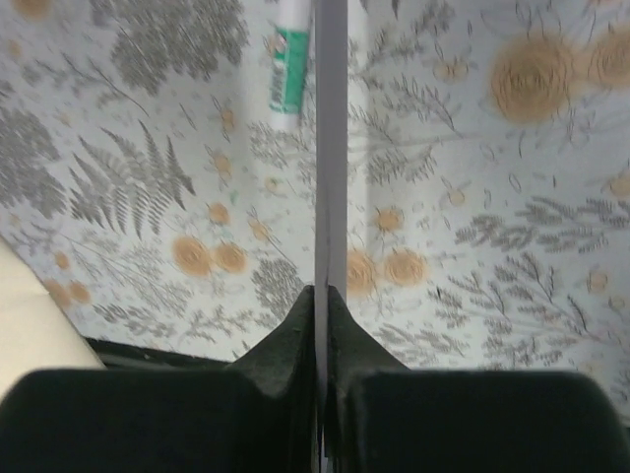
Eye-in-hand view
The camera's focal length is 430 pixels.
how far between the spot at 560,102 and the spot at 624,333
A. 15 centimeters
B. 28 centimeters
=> A
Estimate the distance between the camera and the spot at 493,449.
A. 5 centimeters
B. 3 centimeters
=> B
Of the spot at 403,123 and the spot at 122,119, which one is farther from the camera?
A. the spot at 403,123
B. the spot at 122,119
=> B
